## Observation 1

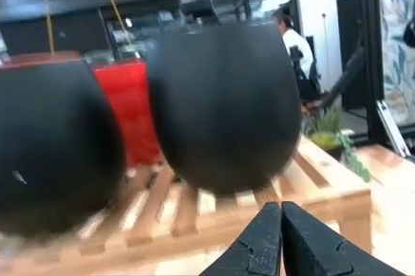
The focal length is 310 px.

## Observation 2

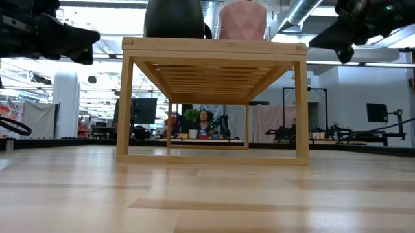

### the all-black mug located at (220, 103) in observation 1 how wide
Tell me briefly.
To fit around the all-black mug located at (220, 103) in observation 1, the fingers should spread 100mm.

